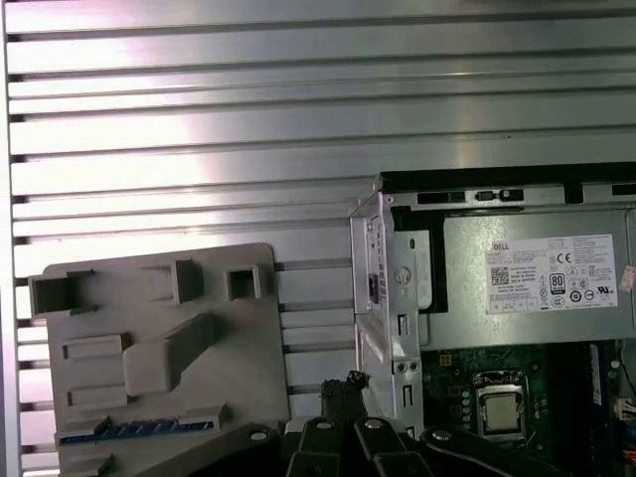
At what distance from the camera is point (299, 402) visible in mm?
377

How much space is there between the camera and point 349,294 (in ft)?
1.254

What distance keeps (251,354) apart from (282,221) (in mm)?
130

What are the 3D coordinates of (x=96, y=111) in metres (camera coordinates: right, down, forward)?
(-0.216, -0.130, 0.383)

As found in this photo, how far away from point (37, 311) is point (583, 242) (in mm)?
412

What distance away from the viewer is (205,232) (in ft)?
1.250

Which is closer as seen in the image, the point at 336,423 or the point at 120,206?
the point at 336,423

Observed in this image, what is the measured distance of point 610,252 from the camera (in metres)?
0.229

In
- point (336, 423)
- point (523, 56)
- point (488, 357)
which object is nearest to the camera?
point (336, 423)

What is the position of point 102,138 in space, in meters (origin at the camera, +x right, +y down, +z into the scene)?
(-0.209, -0.103, 0.382)

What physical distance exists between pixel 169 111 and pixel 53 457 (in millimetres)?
351

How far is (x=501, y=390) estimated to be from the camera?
0.363 meters

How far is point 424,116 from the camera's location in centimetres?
38.9

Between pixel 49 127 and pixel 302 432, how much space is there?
41.1 cm

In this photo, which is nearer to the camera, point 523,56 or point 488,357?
point 488,357

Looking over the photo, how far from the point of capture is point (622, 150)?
0.392 m

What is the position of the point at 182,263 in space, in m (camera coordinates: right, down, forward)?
(-0.119, 0.018, 0.348)

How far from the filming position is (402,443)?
10.3 centimetres

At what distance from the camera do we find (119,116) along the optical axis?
1.256ft

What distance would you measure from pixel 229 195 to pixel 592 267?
0.297m

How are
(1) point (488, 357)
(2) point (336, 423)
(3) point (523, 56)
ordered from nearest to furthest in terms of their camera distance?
(2) point (336, 423), (1) point (488, 357), (3) point (523, 56)

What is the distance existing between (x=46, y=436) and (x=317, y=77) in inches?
17.12
